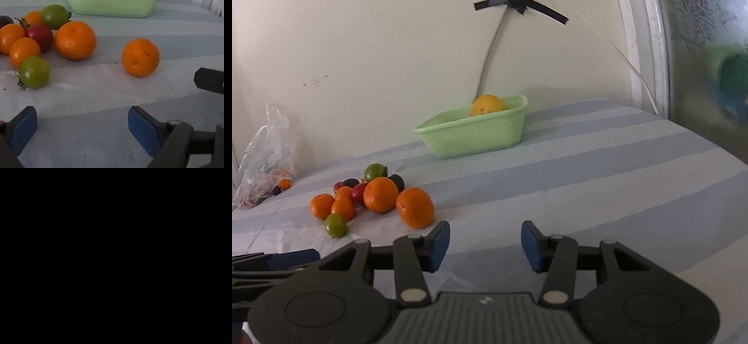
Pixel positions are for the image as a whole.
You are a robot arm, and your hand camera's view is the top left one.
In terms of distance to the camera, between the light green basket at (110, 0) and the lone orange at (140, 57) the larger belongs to the light green basket.
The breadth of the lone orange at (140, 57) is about 3.8 centimeters.
